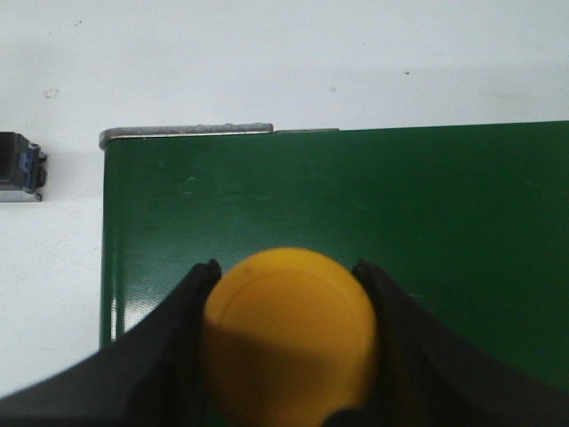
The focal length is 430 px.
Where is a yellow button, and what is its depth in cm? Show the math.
Pixel: (289, 349)
Opposite edges: (202, 337), (377, 337)
Size in the image = 377 - 202 = 175 px
True size ≈ 4.0 cm
Distance from the camera = focal length × true size / size in the image = 430 × 4.0 / 175 = 9.8 cm
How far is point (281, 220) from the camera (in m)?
0.198
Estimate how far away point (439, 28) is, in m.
0.323
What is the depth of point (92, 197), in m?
0.262
